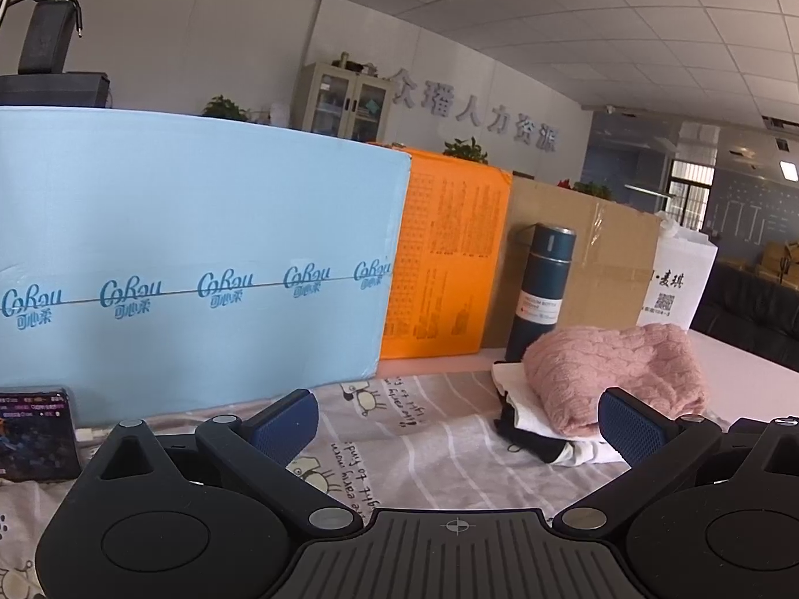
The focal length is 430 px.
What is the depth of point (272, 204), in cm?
34.6
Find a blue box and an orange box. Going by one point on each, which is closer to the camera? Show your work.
Blue box: at (186, 260), depth ≈ 29.4 cm
Orange box: at (452, 254), depth ≈ 59.8 cm
Comparison: 29.4 < 59.8
Closer: blue box
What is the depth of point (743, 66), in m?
2.805
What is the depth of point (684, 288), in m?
0.955
